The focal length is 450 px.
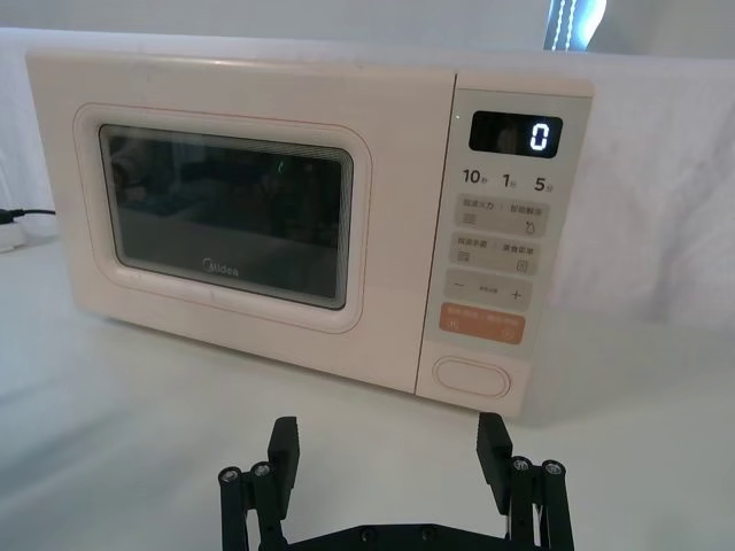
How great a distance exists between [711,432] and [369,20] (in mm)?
636

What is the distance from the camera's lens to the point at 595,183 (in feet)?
1.928

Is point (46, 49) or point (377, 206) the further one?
point (46, 49)

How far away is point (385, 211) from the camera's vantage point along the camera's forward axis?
1.039 feet

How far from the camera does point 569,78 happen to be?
0.263 m

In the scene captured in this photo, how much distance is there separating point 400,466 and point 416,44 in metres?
0.572

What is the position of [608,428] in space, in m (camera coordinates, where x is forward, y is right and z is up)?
(0.361, 0.194, -0.121)

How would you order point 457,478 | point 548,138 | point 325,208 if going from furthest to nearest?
point 325,208 → point 457,478 → point 548,138

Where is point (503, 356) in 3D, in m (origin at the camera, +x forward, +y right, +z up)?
(0.327, 0.099, -0.056)

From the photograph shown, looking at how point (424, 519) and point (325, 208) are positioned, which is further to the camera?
point (325, 208)

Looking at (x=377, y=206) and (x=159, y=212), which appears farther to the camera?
(x=159, y=212)

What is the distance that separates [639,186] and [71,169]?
633 millimetres

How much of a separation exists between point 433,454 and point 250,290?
196 millimetres

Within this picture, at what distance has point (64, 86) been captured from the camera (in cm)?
35.4

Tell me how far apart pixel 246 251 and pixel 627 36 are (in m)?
0.564

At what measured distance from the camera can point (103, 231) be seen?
0.407m

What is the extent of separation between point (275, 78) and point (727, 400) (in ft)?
1.557

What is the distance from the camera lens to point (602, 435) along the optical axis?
353 mm

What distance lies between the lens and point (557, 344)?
19.01 inches

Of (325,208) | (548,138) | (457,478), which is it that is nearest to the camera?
(548,138)

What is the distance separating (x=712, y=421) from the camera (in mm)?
378

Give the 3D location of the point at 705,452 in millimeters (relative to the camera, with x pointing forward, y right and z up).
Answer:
(343, 259, -134)

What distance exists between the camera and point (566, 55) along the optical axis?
0.551m
